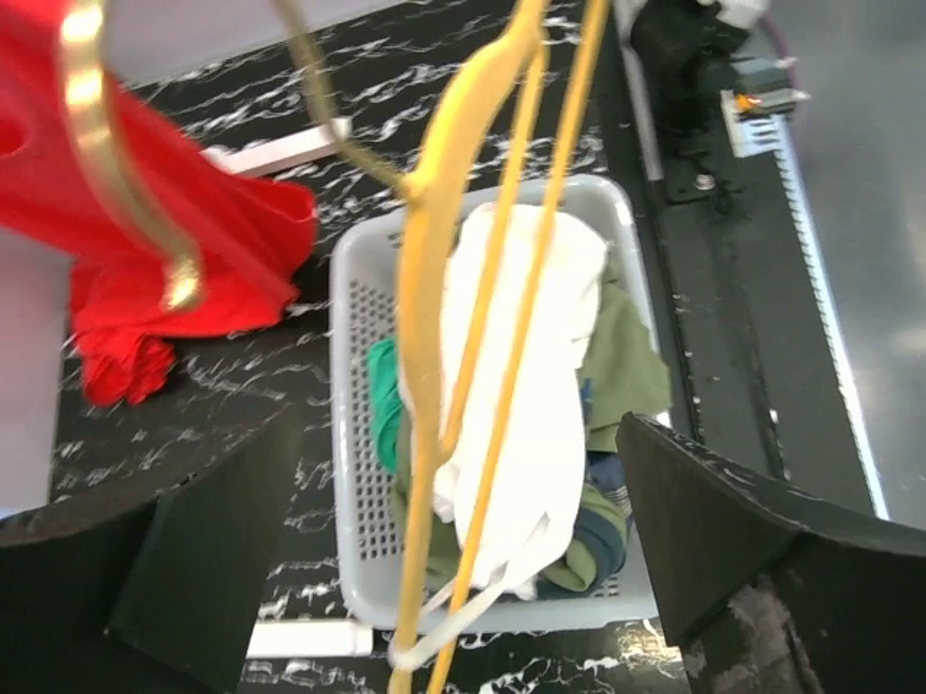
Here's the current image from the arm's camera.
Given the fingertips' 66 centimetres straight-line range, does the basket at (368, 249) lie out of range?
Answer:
No
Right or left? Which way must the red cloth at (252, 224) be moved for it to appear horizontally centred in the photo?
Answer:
right
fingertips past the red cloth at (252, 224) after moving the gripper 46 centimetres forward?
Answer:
Yes
